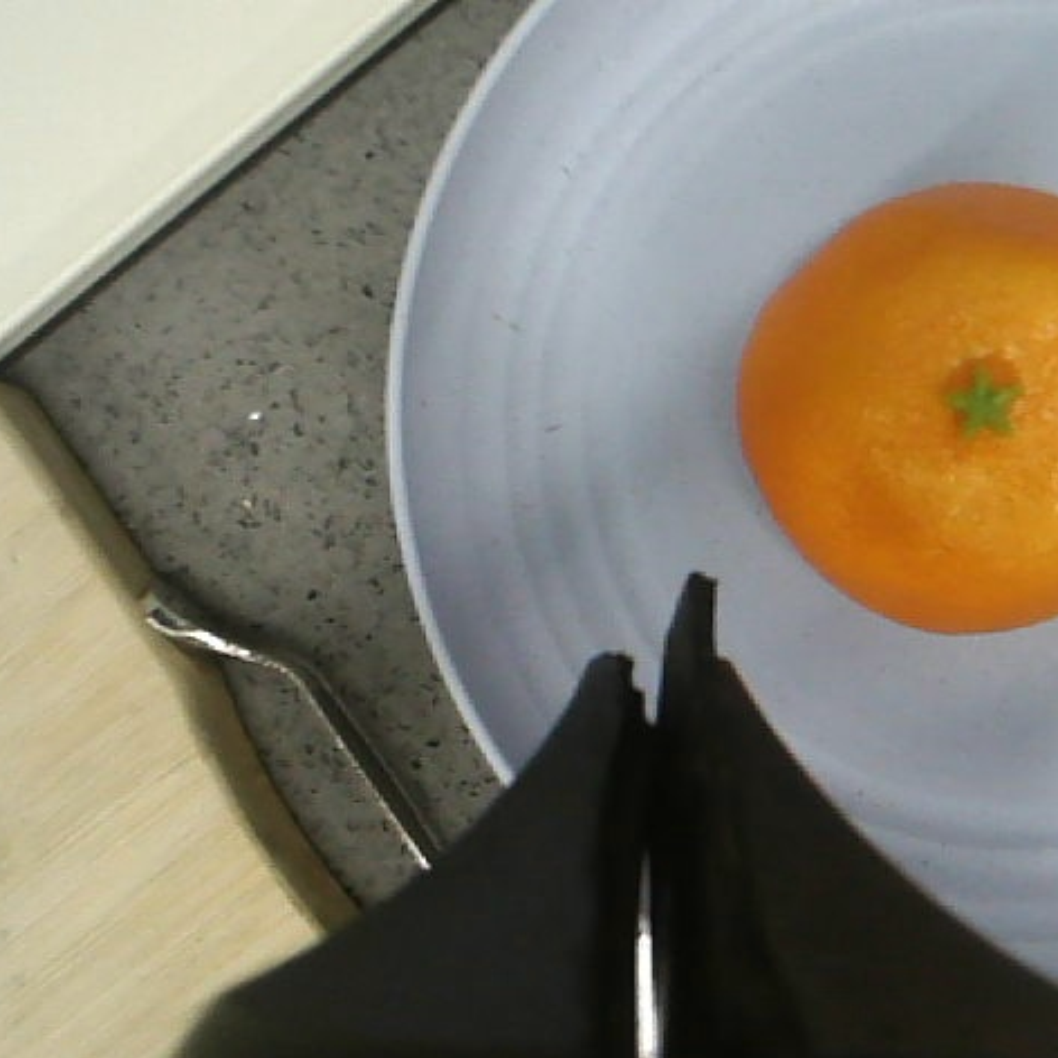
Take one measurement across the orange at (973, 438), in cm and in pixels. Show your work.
Physical size ≈ 7.1 cm
Edge pixels: (973, 184), (973, 630)
Size in the image = 630 - 184 = 446 px
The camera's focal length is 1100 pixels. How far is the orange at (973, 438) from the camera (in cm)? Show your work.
Depth = focal length × physical size / size in the image = 1100 × 7.1 / 446 = 17.5 cm
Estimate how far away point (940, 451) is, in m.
0.160
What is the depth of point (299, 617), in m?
0.231
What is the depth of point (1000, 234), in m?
0.165
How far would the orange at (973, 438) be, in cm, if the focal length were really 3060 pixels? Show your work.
Depth = focal length × physical size / size in the image = 3060 × 7.1 / 446 = 48.7 cm
